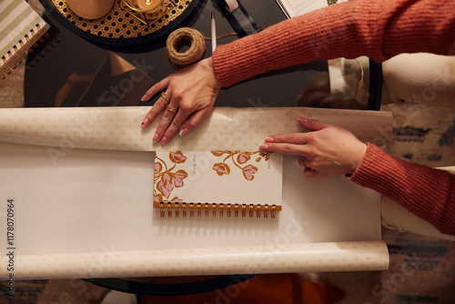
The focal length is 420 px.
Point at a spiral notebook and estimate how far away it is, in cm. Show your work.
Location: (217, 184)
Endpoints: (154, 182), (281, 184)
Apparent size = √((281 - 154)² + (184 - 182)²) = 127 px
Physical size ≈ 20.9 cm
Distance = focal length · physical size / apparent size = 420 · 20.9 / 127 = 69.1 cm
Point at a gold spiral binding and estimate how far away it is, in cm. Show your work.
Location: (216, 209)
Endpoints: (154, 207), (280, 210)
Apparent size = √((280 - 154)² + (210 - 207)²) = 126 px
Physical size ≈ 20.9 cm
Distance = focal length · physical size / apparent size = 420 · 20.9 / 126 = 69.7 cm
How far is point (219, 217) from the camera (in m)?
0.702
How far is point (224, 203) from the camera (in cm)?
68.2
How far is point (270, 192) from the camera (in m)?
0.684
